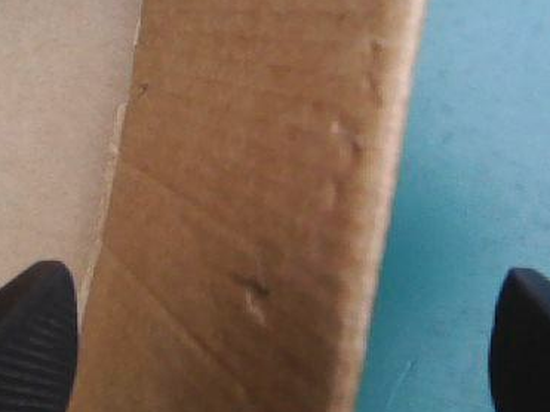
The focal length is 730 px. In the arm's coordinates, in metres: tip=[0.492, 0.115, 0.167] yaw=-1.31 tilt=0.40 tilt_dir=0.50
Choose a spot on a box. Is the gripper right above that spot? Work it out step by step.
Box: at (116, 54)
Spot straight below the gripper: (308, 251)
Gap right in the picture ≈ -0.054 m
Gap up in the picture ≈ 0.054 m
Picture right, in the arm's axes = (cos(yaw), sin(yaw)) = (cos(-1.31), sin(-1.31)) = (0.258, -0.966)
Picture up, in the arm's axes = (-sin(yaw), cos(yaw)) = (0.966, 0.258)
Move = gap right × picture right + gap up × picture up = -0.054 × (0.258, -0.966) + 0.054 × (0.966, 0.258) = (0.038, 0.066) m
New position = tip + move = (0.492, 0.115) + (0.038, 0.066) = (0.530, 0.181) m
Distance to move = √(0.038² + 0.066²) = 0.076 m
Lined up (within 0.02 m)? 0.076 ≥ 0.02, so no
